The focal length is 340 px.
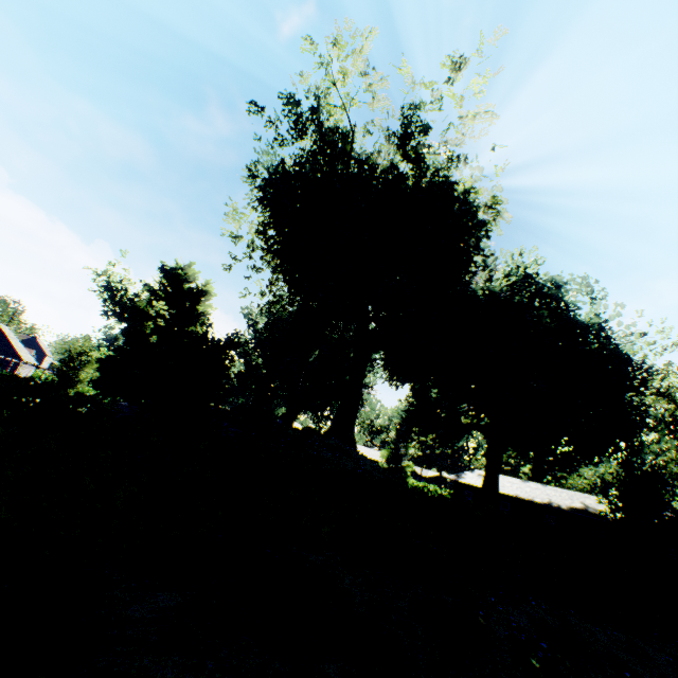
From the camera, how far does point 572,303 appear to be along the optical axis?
26594 millimetres

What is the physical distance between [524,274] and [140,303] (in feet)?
137

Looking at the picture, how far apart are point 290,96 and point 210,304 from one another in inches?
1694

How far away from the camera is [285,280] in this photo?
1491 inches

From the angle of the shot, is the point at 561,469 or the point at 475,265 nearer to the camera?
the point at 475,265

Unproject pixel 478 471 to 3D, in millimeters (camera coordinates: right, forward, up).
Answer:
(19725, 48000, -18825)

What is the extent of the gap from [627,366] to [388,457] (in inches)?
2285

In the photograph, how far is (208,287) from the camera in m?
52.8

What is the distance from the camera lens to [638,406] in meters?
27.5

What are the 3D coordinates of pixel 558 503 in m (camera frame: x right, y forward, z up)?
(22.51, 34.72, -16.87)

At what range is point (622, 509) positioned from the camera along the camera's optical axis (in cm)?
2167

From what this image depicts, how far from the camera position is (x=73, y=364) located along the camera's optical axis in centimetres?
2192

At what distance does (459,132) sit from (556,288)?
1604cm

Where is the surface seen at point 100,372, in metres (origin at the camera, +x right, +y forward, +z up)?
(-32.22, 45.72, -4.50)

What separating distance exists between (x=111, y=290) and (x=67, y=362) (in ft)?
87.5

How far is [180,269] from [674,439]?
62121 mm

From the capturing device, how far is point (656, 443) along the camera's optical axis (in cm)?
3188

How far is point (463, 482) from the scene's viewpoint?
43.3 m

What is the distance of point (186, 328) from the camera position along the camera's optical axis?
163 ft
